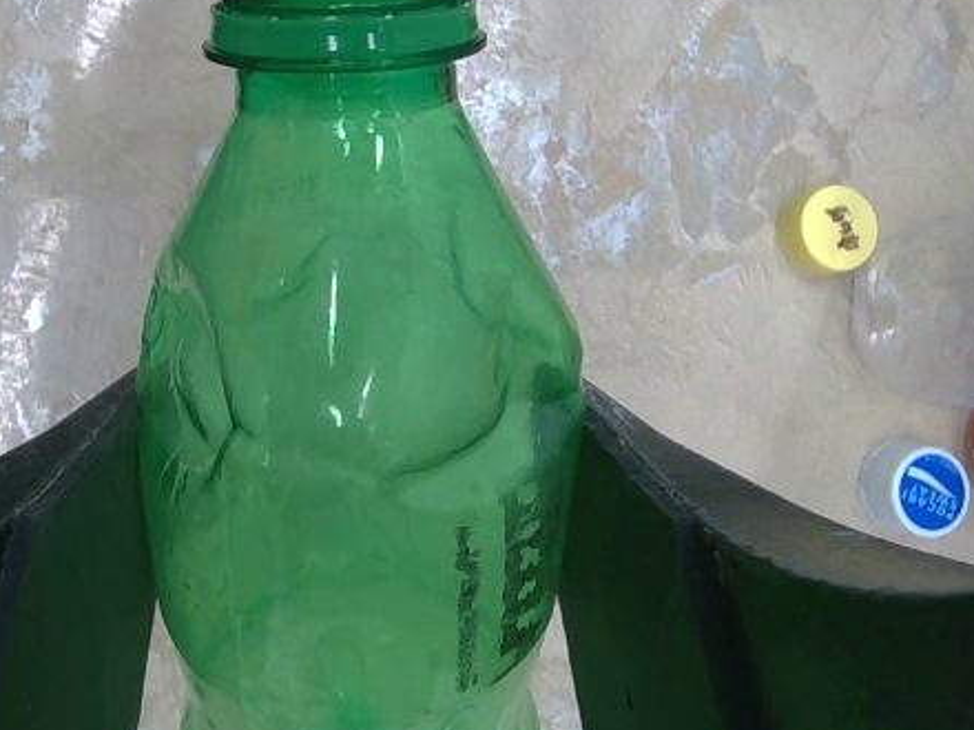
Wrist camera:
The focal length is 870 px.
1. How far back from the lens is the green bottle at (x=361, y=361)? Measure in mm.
Approximately 94 mm.
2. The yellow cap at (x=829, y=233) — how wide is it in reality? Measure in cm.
Approximately 3.1 cm.
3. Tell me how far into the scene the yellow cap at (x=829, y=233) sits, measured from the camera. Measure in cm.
Approximately 28.4 cm.
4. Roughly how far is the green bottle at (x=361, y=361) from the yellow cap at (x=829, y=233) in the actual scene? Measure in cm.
Approximately 24.5 cm.
